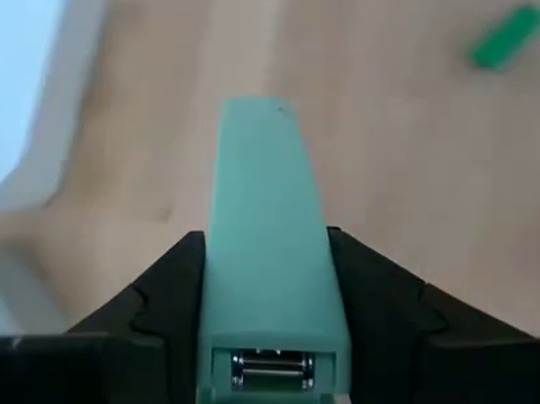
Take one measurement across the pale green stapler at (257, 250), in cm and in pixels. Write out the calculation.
Actual size ≈ 2.7 cm
Edge pixels: (206, 250), (329, 250)
Size in the image = 329 - 206 = 123 px
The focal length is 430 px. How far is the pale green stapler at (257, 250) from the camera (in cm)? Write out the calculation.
Depth = focal length · actual size / size in the image = 430 · 2.7 / 123 = 9.4 cm
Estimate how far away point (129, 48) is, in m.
0.301
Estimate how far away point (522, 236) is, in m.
0.247
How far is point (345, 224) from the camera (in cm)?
26.7
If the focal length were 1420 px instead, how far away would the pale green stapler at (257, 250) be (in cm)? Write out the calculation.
Depth = focal length · actual size / size in the image = 1420 · 2.7 / 123 = 31.2 cm
